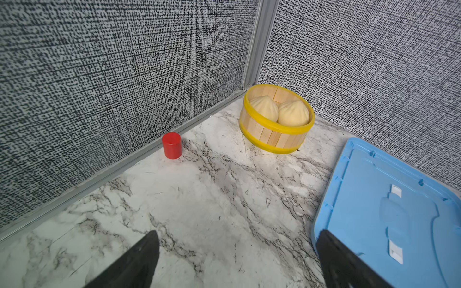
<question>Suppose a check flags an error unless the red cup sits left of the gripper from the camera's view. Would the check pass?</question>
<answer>Yes.</answer>
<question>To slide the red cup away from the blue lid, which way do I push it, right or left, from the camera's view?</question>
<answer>Left.</answer>
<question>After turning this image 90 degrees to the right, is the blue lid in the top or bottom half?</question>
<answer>Bottom.</answer>
